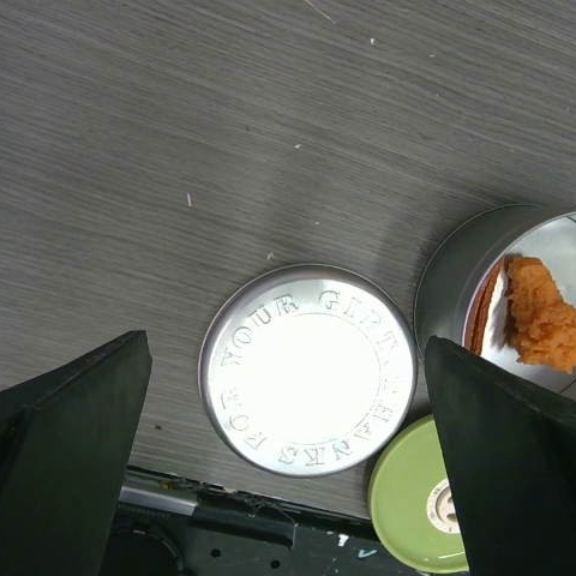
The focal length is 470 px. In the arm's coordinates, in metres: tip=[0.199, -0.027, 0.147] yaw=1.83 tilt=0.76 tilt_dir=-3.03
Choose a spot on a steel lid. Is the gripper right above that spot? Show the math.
Steel lid: pixel (310, 360)
Where the gripper would land: (258, 292)
Error right in the image ≈ 0.031 m
Error up in the image ≈ -0.040 m
Image right, in the arm's axes = (cos(yaw), sin(yaw)) = (cos(1.83), sin(1.83)) = (-0.256, 0.967)
Image up, in the arm's axes = (-sin(yaw), cos(yaw)) = (-0.967, -0.256)
Move = error right · image right + error up · image up = 0.031 · (-0.256, 0.967) + (-0.040) · (-0.967, -0.256) = (0.031, 0.040) m
New position = tip + move = (0.199, -0.027) + (0.031, 0.040) = (0.230, 0.013) m
Distance to move = √(0.031² + 0.040²) = 0.051 m
Lined up (within 0.02 m)? 0.051 ≥ 0.02, so no
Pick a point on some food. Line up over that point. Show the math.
Food: pixel (552, 336)
Where the gripper would land: (258, 292)
Error right in the image ≈ 0.167 m
Error up in the image ≈ -0.023 m
Image right, in the arm's axes = (cos(yaw), sin(yaw)) = (cos(1.83), sin(1.83)) = (-0.256, 0.967)
Image up, in the arm's axes = (-sin(yaw), cos(yaw)) = (-0.967, -0.256)
Move = error right · image right + error up · image up = 0.167 · (-0.256, 0.967) + (-0.023) · (-0.967, -0.256) = (-0.021, 0.167) m
New position = tip + move = (0.199, -0.027) + (-0.021, 0.167) = (0.178, 0.140) m
Distance to move = √((-0.021)² + 0.167²) = 0.168 m
Lined up before the move (within 0.02 m)? 0.168 ≥ 0.02, so no
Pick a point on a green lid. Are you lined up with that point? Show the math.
Green lid: pixel (411, 503)
Where the gripper would land: (258, 292)
Error right in the image ≈ 0.101 m
Error up in the image ≈ -0.139 m
Image right, in the arm's axes = (cos(yaw), sin(yaw)) = (cos(1.83), sin(1.83)) = (-0.256, 0.967)
Image up, in the arm's axes = (-sin(yaw), cos(yaw)) = (-0.967, -0.256)
Move = error right · image right + error up · image up = 0.101 · (-0.256, 0.967) + (-0.139) · (-0.967, -0.256) = (0.109, 0.133) m
New position = tip + move = (0.199, -0.027) + (0.109, 0.133) = (0.308, 0.106) m
Distance to move = √(0.109² + 0.133²) = 0.172 m
Lined up (within 0.02 m)? 0.172 ≥ 0.02, so no
